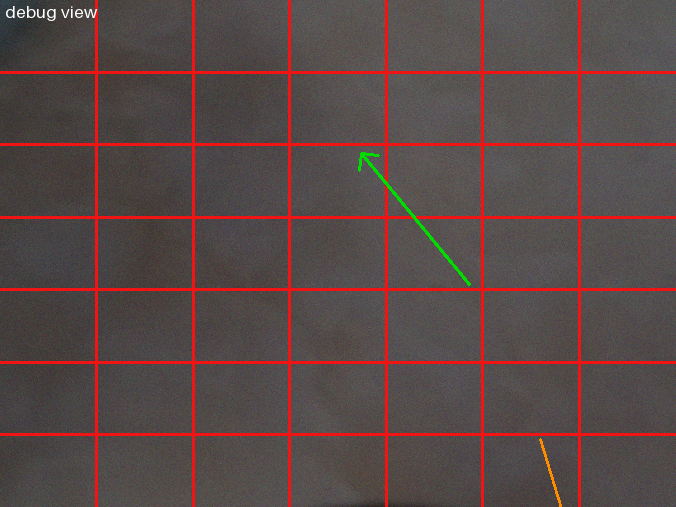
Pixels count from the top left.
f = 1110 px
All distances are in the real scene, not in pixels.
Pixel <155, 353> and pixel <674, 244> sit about 5 in from each other.
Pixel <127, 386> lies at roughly 9 in from the camera.
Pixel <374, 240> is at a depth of 9 in.
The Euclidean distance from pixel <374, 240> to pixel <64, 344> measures 3 in.
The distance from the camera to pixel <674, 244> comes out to 9 in.
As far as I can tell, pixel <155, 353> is 9 in from the camera.
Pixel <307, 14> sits 10 in from the camera.
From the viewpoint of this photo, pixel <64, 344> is 9 in away.
